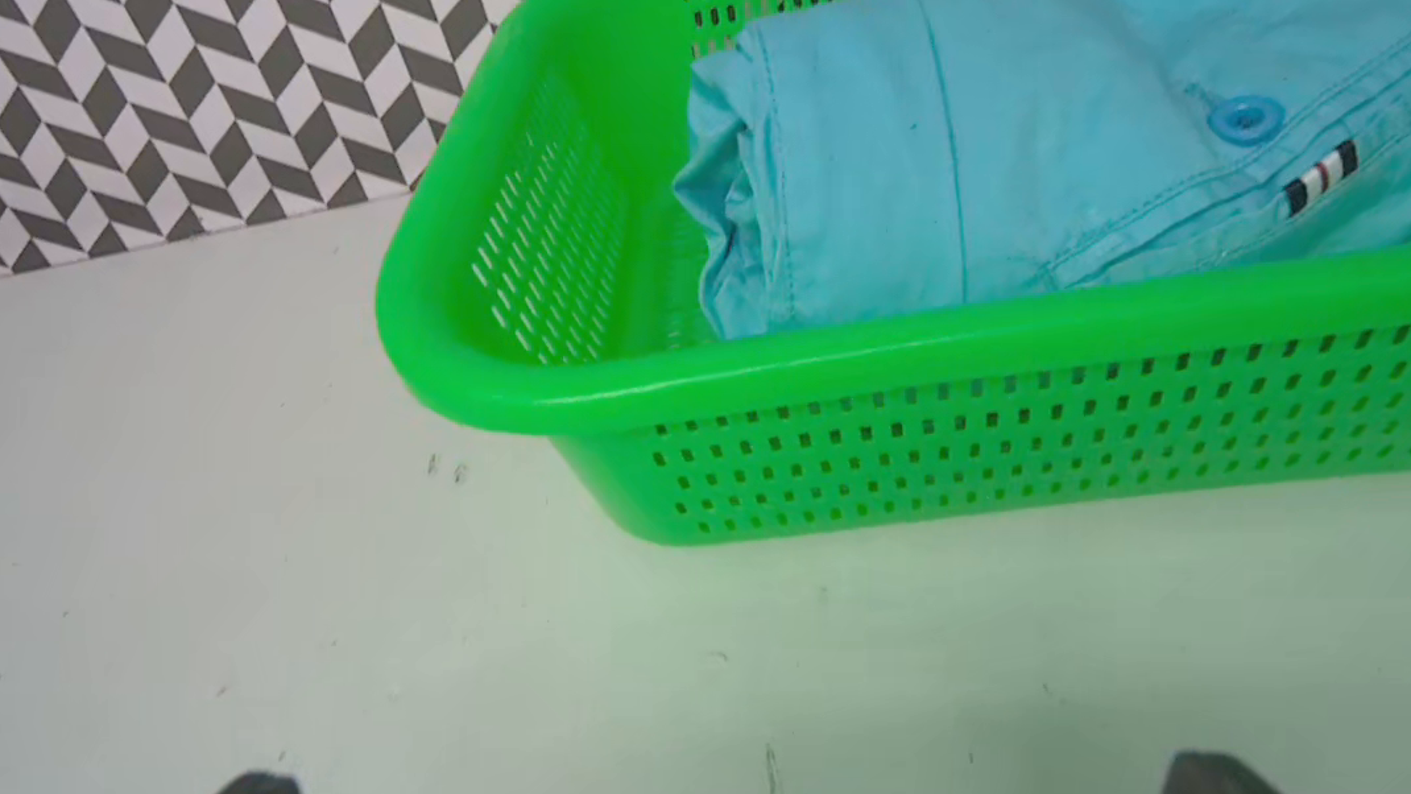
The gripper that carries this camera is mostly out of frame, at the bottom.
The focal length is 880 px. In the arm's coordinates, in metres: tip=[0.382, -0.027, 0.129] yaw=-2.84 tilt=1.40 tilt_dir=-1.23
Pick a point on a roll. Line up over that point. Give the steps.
Roll: pixel (1126, 115)
Spot straight below the gripper: below the picture
Offset right in the picture: about 0.107 m
Offset up in the picture: about 0.152 m
Picture right, in the arm's axes = (cos(yaw), sin(yaw)) = (cos(-2.84), sin(-2.84)) = (-0.955, -0.297)
Picture up, in the arm's axes = (-sin(yaw), cos(yaw)) = (0.297, -0.955)
Move = offset right * picture right + offset up * picture up = 0.107 * (-0.955, -0.297) + 0.152 * (0.297, -0.955) = (-0.057, -0.177) m
New position = tip + move = (0.382, -0.027) + (-0.057, -0.177) = (0.325, -0.204) m
Distance to move = sqrt((-0.057)^2 + (-0.177)^2) = 0.186 m
Already lined up (within 0.02 m)? 0.186 >= 0.02, so no
